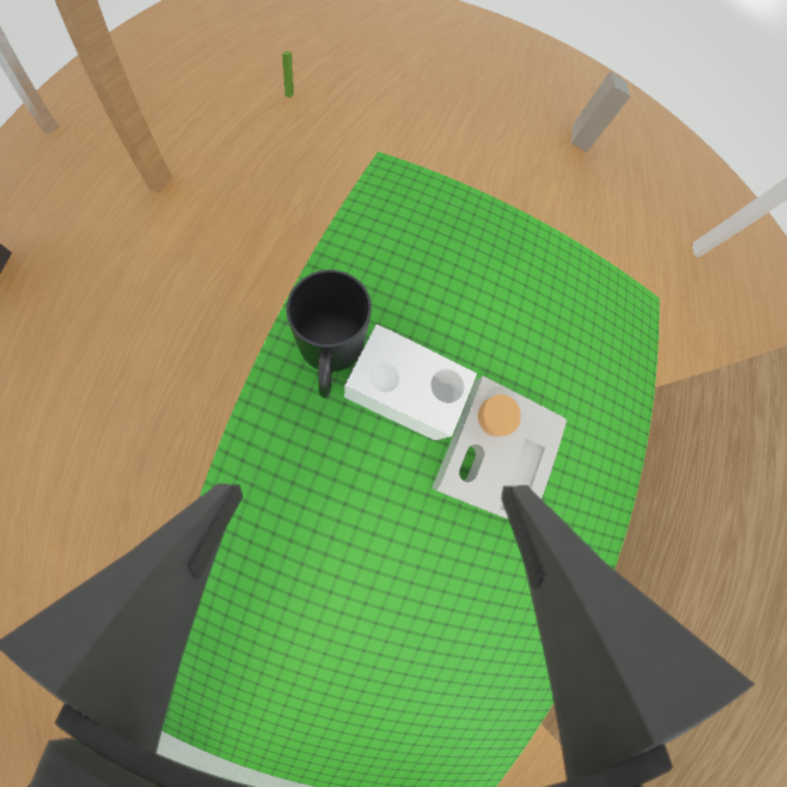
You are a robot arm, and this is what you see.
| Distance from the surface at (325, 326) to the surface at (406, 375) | 11.2 cm |
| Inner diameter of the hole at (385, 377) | 2.6 cm |
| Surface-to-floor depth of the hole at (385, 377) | 0.6 cm |
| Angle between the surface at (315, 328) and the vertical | 90° |
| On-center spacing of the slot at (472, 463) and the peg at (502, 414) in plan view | 5.5 cm |
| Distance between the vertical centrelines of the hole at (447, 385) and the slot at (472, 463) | 7.8 cm |
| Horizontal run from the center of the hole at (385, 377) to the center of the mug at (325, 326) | 7.4 cm |
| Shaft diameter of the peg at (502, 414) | 4.2 cm |
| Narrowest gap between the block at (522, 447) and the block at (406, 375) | 1.6 cm |
